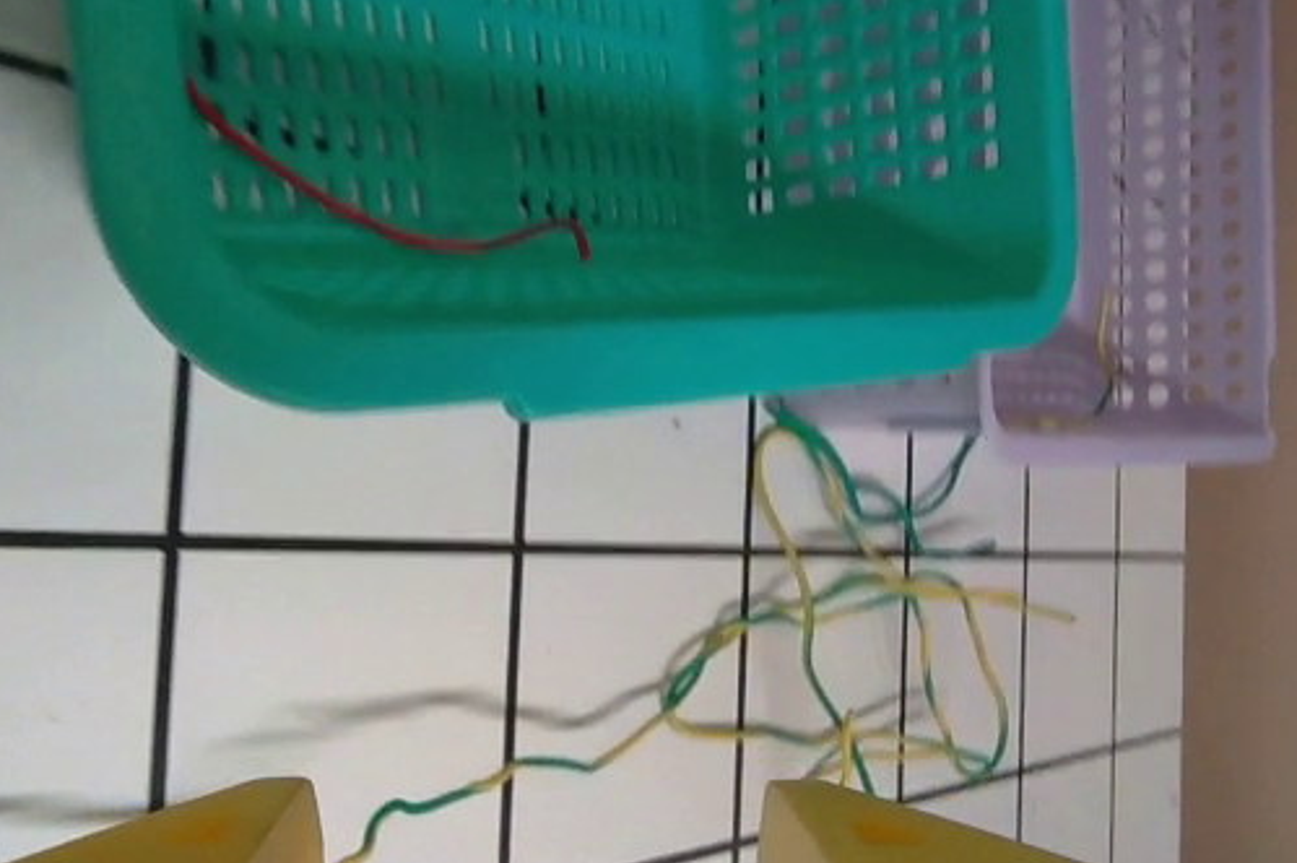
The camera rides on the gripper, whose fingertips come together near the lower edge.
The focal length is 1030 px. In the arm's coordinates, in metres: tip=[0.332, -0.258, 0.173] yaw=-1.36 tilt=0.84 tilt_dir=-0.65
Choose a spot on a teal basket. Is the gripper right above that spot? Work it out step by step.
Teal basket: pixel (765, 50)
Going straight down, the gripper lands at: (48, 642)
Gap right in the picture ≈ 0.200 m
Gap up in the picture ≈ 0.173 m
Picture right, in the arm's axes = (cos(yaw), sin(yaw)) = (cos(-1.36), sin(-1.36)) = (0.209, -0.978)
Picture up, in the arm's axes = (-sin(yaw), cos(yaw)) = (0.978, 0.209)
Move = gap right * picture right + gap up * picture up = 0.200 * (0.209, -0.978) + 0.173 * (0.978, 0.209) = (0.211, -0.159) m
New position = tip + move = (0.332, -0.258) + (0.211, -0.159) = (0.543, -0.417) m
Distance to move = sqrt(0.211^2 + (-0.159)^2) = 0.264 m
Lined up (within 0.02 m)? 0.264 >= 0.02, so no
